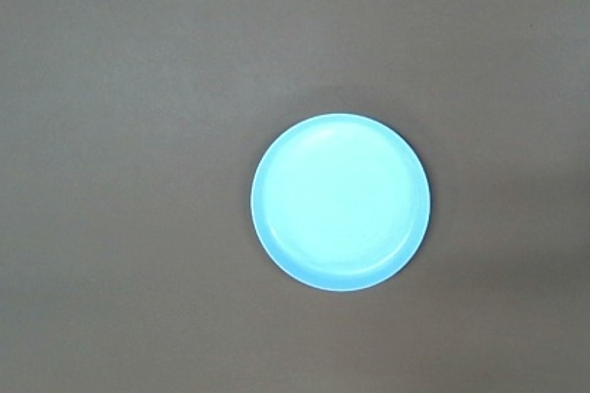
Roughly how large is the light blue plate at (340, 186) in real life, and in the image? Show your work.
True span ≈ 18.6 cm
Edges: (251, 202), (429, 202)
Span in pixels = 429 - 251 = 178 px
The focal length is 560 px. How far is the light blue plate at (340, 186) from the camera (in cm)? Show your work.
Depth = focal length * true span / span in pixels = 560 * 18.6 / 178 = 58.5 cm
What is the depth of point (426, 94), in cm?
57.5
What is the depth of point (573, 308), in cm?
61.3
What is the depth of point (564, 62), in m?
0.567
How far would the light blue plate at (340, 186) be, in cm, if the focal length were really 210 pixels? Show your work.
Depth = focal length * true span / span in pixels = 210 * 18.6 / 178 = 21.9 cm
